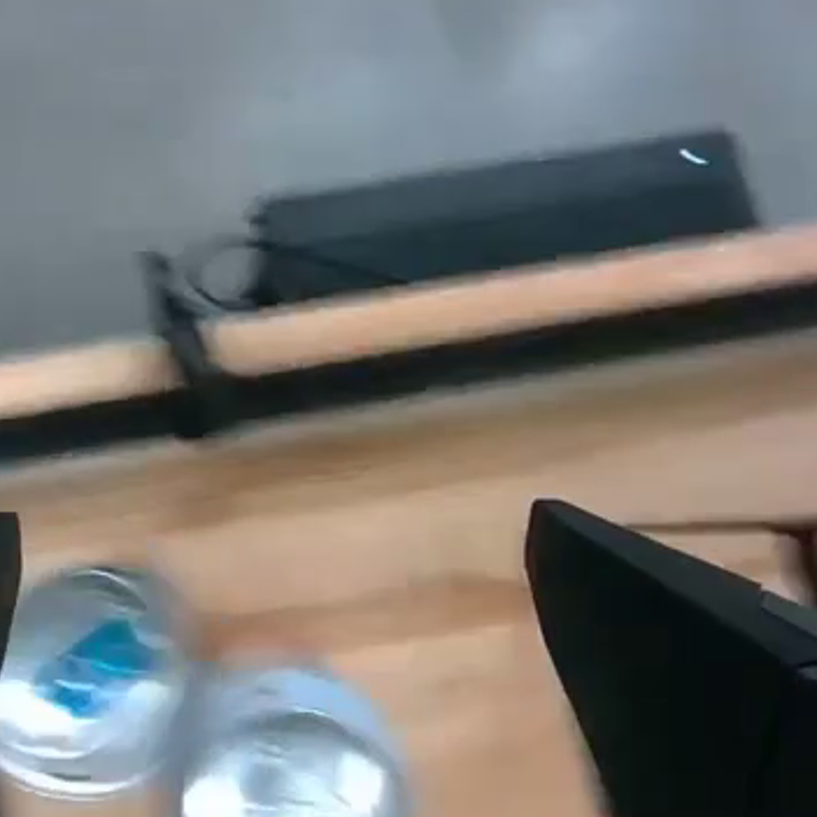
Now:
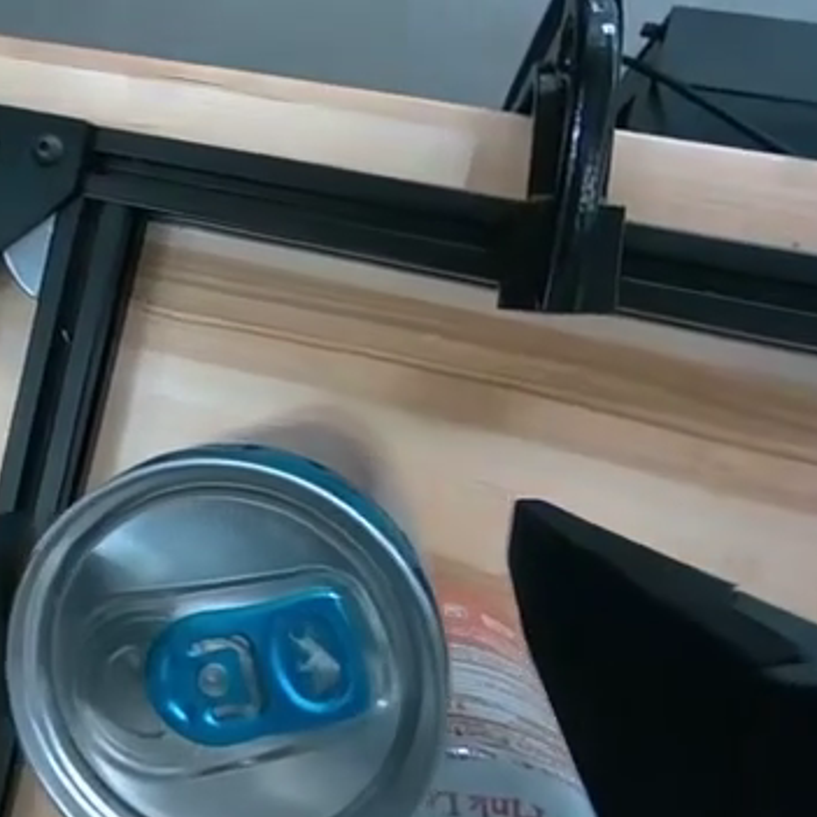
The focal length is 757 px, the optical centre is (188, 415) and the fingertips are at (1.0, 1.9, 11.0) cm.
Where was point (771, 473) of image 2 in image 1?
[389, 482]
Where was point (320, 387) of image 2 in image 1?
[111, 540]
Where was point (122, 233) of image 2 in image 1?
out of view
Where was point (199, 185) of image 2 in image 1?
out of view
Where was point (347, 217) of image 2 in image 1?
[81, 431]
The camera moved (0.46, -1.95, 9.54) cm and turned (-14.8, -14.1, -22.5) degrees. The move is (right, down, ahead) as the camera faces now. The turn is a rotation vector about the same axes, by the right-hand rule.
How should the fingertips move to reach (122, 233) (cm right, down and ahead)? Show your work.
Same point in image 1: out of view, so can't triangulate
Estimated depth: about 21.1 cm
Right of the camera = (x - centre x) * depth / focal length = (122 - 188) * 21.1 / 757 = -1.8 cm
Down from the camera = (y - centre y) * depth / focal length = (233 - 415) * 21.1 / 757 = -5.1 cm
Offset = (right, down, depth) - fingertips = (-1.8, -5.1, 21.1) - (1.0, 1.9, 11.0) = (-2.8, -7.0, 10.1) cm
Would closing now pinch that exact spot? no
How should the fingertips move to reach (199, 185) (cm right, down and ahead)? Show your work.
Same point in image 1: out of view, so can't triangulate
Estimated depth: about 19.9 cm
Right of the camera = (x - centre x) * depth / focal length = (199 - 188) * 19.9 / 757 = 0.3 cm
Down from the camera = (y - centre y) * depth / focal length = (185 - 415) * 19.9 / 757 = -6.0 cm
Offset = (right, down, depth) - fingertips = (0.3, -6.0, 19.9) - (1.0, 1.9, 11.0) = (-0.7, -7.9, 8.9) cm
Would closing now pinch that exact spot? no
